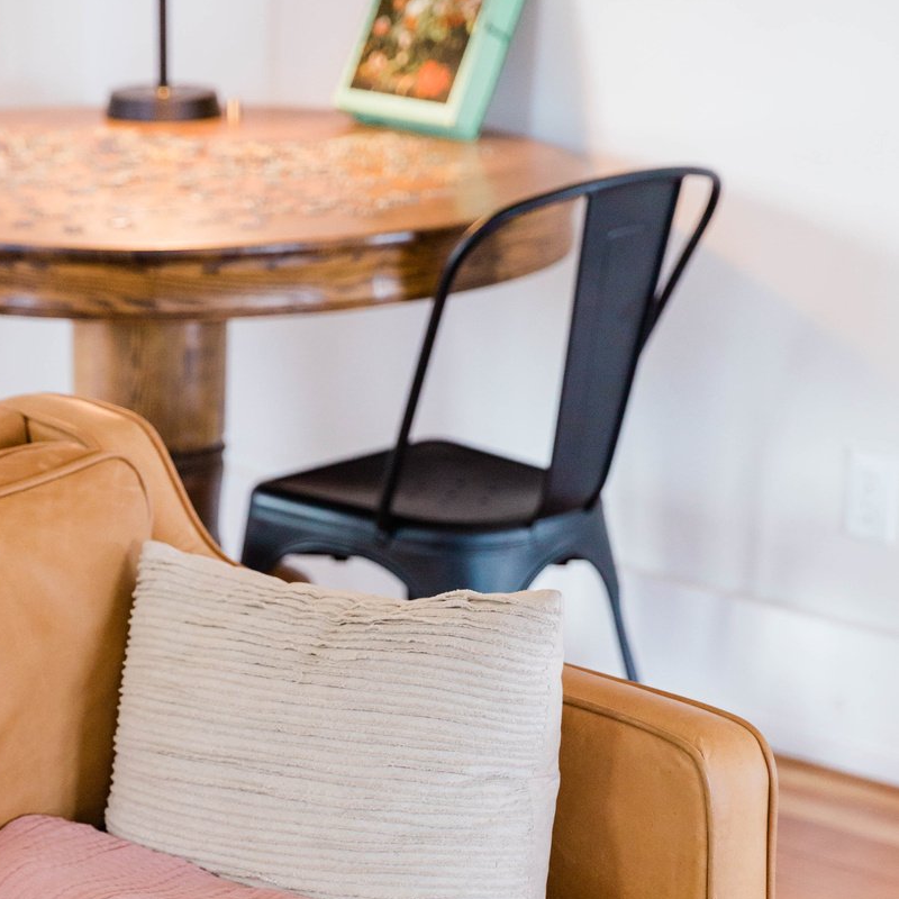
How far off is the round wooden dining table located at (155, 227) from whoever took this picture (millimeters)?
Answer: 4034
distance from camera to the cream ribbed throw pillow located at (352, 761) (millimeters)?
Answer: 2992
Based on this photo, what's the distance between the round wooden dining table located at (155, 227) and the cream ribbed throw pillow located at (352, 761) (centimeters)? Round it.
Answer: 125
